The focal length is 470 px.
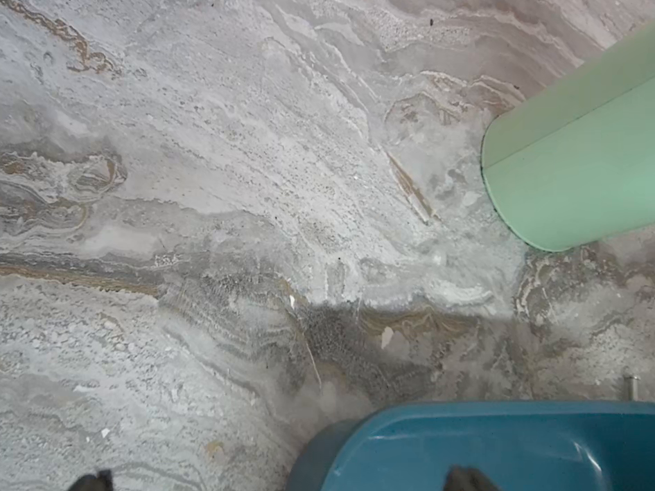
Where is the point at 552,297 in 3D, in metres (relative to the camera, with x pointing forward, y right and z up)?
(0.341, 0.152, -0.033)

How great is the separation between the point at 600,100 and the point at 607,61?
0.02 metres

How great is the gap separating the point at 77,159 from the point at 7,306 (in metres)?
0.07

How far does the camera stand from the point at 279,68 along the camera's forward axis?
0.29m

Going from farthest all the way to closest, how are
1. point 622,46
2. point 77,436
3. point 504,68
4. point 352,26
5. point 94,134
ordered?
point 504,68
point 352,26
point 622,46
point 94,134
point 77,436

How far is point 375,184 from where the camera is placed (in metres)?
0.30

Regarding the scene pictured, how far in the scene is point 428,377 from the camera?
286 mm

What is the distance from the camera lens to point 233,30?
0.28 meters

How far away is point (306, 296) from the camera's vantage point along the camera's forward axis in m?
0.26

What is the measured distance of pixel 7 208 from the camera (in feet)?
0.68

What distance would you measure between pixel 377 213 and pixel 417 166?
1.85 inches

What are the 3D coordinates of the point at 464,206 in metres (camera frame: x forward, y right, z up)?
(0.325, 0.090, 0.026)

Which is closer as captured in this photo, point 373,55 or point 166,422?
point 166,422

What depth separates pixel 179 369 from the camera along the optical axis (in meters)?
0.23

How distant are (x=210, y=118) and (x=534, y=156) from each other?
0.20m

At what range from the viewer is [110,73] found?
240mm

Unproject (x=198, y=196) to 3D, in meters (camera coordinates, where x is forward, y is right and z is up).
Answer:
(0.248, -0.072, 0.025)

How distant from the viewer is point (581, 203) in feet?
0.96

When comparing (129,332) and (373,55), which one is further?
(373,55)

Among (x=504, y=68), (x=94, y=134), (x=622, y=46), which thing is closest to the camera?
(x=94, y=134)

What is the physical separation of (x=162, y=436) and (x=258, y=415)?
4.7cm

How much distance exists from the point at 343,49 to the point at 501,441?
24.7 centimetres

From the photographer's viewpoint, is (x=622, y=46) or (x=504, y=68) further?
(x=504, y=68)
